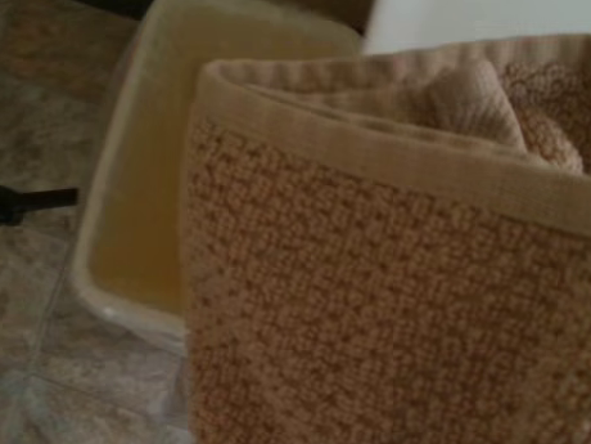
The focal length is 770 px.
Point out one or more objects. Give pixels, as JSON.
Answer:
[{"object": "towel", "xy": [414, 351]}]

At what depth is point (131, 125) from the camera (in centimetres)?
77.2

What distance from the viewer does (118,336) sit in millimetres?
1104

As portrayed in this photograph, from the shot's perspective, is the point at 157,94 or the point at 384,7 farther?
the point at 157,94

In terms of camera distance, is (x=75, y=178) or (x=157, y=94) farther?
(x=75, y=178)

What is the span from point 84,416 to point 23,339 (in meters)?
0.140

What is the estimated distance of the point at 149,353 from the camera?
1.097m

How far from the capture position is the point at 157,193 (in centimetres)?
77.6

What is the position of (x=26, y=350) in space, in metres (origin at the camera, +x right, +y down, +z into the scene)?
(-0.383, 0.184, 1.113)

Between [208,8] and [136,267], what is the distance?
270 mm

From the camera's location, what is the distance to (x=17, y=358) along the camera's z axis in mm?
1112

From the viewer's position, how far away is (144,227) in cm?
76.6

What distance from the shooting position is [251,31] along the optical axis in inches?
30.97

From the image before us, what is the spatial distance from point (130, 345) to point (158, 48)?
0.479m

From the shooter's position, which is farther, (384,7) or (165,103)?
(165,103)

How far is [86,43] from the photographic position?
3.800ft

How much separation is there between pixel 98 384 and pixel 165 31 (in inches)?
21.39

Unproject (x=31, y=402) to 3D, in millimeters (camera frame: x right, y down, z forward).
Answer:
(-374, 256, 1105)
